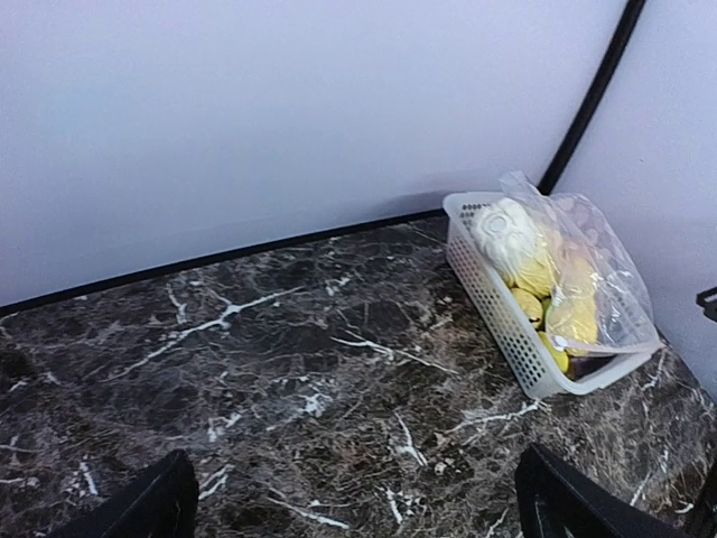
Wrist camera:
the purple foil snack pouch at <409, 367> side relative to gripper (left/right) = No purple foil snack pouch visible
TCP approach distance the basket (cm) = 34.1
